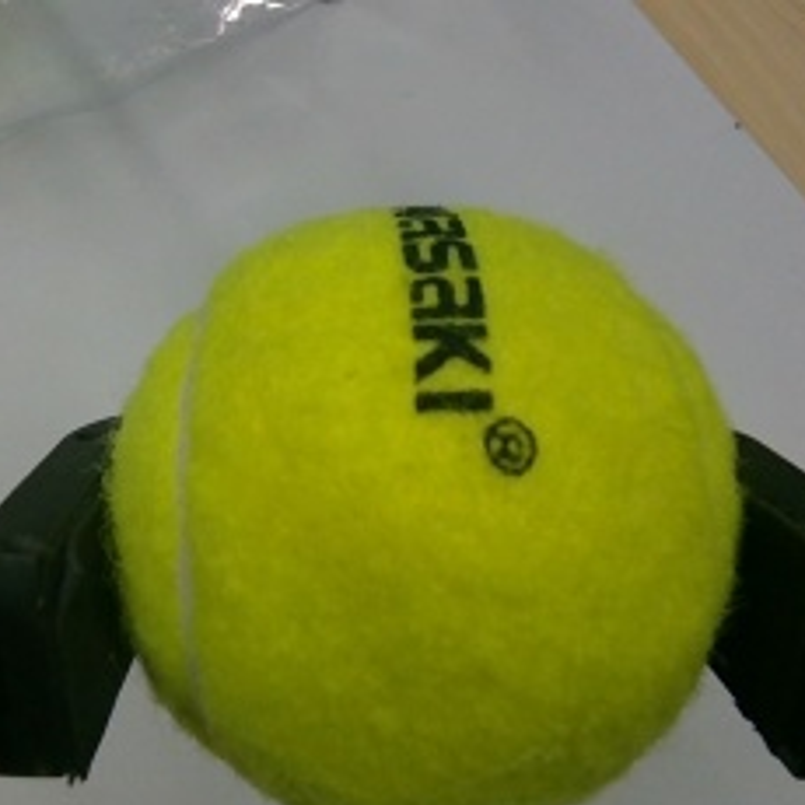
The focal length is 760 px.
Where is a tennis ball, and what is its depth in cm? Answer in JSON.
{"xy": [425, 498], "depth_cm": 6.0}
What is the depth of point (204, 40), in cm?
29.9
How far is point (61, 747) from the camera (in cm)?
7.1
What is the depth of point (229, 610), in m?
0.06
